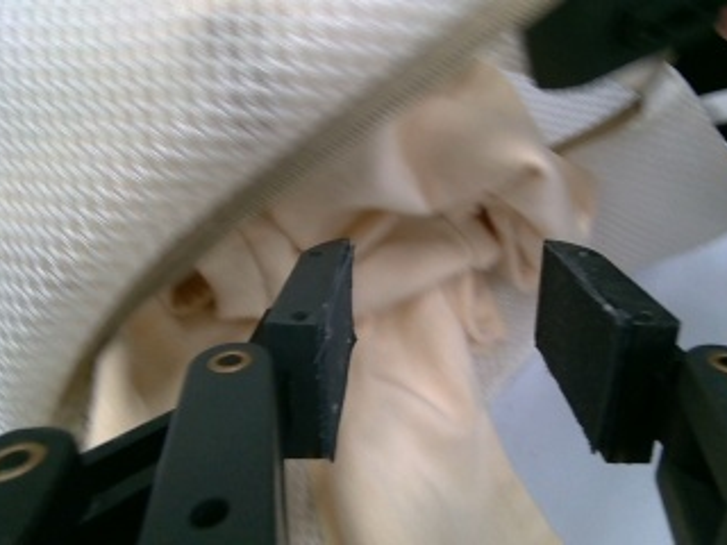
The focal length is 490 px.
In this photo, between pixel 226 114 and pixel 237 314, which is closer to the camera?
pixel 226 114

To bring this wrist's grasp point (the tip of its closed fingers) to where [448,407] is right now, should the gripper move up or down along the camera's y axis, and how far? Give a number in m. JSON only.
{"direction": "down", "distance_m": 0.045}

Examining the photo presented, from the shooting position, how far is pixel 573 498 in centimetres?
17.8

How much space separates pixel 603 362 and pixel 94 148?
0.108 m

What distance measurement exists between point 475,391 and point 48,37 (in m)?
0.159

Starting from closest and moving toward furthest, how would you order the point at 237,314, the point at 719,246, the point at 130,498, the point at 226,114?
the point at 130,498
the point at 226,114
the point at 237,314
the point at 719,246

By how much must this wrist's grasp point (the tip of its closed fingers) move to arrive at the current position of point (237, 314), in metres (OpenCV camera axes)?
(-0.055, 0.011, 0.041)

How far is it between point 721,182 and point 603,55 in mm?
109

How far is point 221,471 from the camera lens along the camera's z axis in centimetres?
5.2

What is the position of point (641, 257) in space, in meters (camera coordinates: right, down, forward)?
(0.114, -0.006, 0.194)

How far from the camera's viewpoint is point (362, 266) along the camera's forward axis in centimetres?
17.2

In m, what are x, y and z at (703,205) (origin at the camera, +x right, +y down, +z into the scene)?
(0.130, -0.026, 0.179)

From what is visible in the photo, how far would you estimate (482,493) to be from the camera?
6.49 inches

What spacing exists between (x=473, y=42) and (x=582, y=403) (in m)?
0.073

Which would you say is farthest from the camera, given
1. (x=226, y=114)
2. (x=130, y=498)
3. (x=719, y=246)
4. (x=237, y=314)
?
(x=719, y=246)

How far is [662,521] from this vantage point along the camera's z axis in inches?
7.13

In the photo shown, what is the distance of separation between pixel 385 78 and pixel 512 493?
0.480ft

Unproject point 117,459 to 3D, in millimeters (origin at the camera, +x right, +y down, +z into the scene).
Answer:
(-33, 25, 68)

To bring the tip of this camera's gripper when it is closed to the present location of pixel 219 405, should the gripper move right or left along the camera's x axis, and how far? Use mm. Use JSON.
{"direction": "left", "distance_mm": 36}

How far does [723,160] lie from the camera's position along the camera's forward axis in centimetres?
16.9

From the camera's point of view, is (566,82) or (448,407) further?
(448,407)

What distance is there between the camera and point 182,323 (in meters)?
0.153

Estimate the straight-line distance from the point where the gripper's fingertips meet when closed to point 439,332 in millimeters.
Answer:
72

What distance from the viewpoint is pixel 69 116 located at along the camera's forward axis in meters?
0.111

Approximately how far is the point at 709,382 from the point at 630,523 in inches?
6.12

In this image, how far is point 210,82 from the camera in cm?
10.2

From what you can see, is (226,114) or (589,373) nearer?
(589,373)
